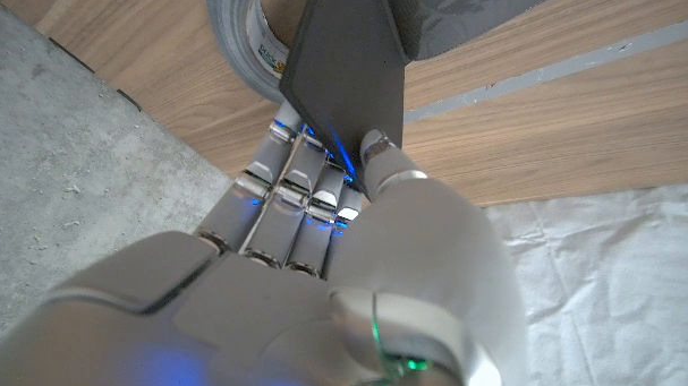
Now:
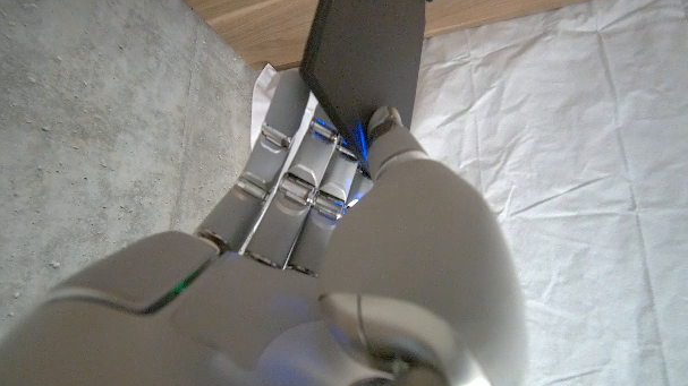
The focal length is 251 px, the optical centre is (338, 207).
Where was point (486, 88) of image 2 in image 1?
[580, 281]
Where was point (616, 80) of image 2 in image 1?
out of view
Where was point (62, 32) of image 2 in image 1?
[97, 242]
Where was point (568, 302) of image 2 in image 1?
out of view
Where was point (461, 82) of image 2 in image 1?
[540, 267]
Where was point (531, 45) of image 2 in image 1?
[629, 230]
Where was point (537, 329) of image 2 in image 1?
out of view
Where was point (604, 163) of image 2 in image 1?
out of view
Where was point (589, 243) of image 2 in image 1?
out of view
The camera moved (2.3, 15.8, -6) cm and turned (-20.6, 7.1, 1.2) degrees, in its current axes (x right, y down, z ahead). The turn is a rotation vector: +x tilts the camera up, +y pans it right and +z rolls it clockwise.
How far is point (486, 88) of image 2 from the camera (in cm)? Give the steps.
Match in image 1: (580, 281)
Lens distortion: small, but non-square pixels can throw off triangulation
Depth ~ 47.4 cm
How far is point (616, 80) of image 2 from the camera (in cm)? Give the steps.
Match in image 1: out of view, so can't triangulate
Depth ~ 41.5 cm
